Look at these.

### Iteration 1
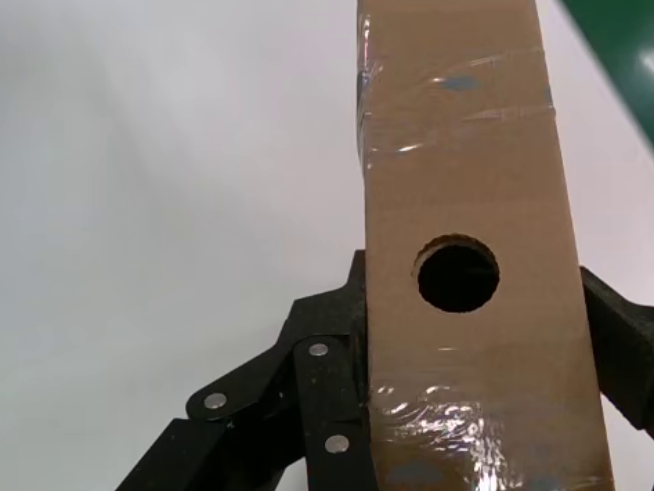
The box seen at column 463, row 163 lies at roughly fourteen centimetres from the camera.

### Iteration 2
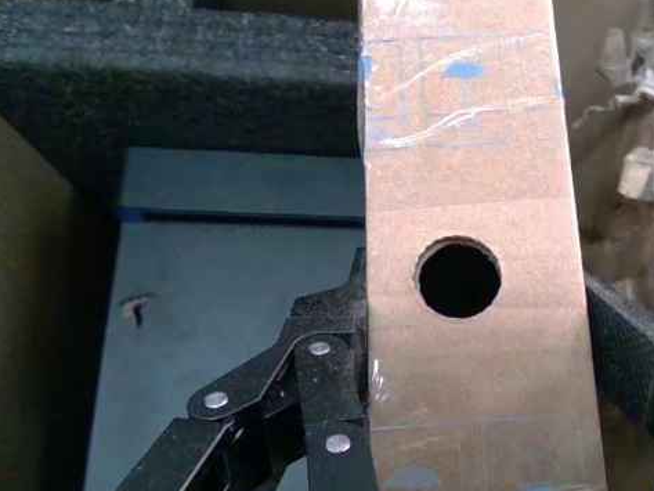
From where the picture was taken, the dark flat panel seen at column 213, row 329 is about forty centimetres away.
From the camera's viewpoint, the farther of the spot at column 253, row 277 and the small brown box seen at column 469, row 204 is the spot at column 253, row 277.
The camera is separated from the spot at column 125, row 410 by thirty-nine centimetres.
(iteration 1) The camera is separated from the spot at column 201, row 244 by forty-one centimetres.
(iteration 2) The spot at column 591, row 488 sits twelve centimetres from the camera.

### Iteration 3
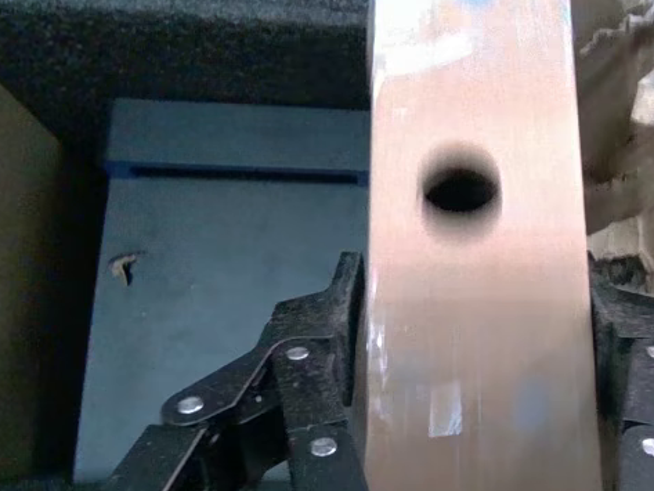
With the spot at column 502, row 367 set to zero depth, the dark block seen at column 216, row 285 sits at thirty-one centimetres.
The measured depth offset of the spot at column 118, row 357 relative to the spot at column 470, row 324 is thirty centimetres.
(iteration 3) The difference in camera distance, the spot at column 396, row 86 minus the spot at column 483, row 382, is two centimetres.
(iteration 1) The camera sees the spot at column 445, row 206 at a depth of fourteen centimetres.
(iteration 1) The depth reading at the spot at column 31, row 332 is thirty-nine centimetres.
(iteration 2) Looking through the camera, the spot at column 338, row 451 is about nine centimetres away.
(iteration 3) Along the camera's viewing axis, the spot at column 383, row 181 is fourteen centimetres out.
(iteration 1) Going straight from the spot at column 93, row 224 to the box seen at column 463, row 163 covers thirty-three centimetres.
